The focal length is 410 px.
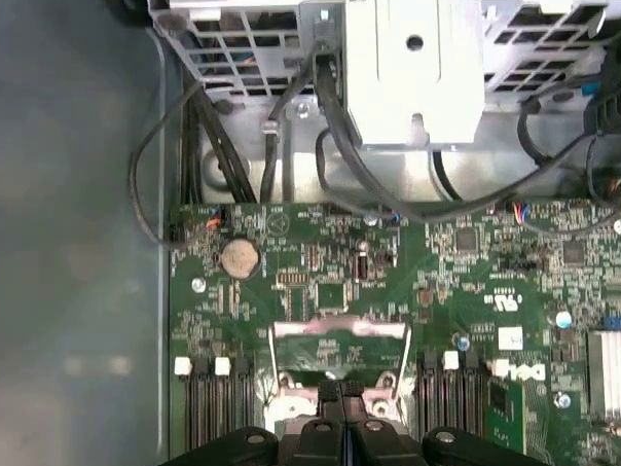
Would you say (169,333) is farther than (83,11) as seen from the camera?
Yes

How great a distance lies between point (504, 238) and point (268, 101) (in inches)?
6.05

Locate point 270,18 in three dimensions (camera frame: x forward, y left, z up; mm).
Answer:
(159, 15, 84)

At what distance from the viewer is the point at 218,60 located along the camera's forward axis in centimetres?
19.2

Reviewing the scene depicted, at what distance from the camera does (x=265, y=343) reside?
0.721 ft

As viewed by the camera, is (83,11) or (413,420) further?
(413,420)

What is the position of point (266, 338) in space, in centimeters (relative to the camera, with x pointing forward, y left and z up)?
(22.0, 2.4, -5.7)

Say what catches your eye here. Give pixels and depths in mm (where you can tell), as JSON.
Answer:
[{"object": "grey drive cage", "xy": [410, 71], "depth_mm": 143}, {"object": "cpu cover", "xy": [338, 325]}, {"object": "finned heatsink", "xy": [618, 369], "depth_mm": 204}, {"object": "coin battery", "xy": [241, 257], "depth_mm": 218}]

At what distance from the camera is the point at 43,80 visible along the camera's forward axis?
0.412 ft

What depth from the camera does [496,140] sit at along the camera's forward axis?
236mm

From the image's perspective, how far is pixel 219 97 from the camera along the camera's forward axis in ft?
0.772

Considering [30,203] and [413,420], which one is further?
[413,420]

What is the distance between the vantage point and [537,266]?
0.207 m

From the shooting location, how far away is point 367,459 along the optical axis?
95 mm

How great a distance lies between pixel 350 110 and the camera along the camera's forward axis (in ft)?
0.471

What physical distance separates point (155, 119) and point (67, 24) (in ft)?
0.249

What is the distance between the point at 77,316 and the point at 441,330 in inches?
6.73

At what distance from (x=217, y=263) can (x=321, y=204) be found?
0.065 meters
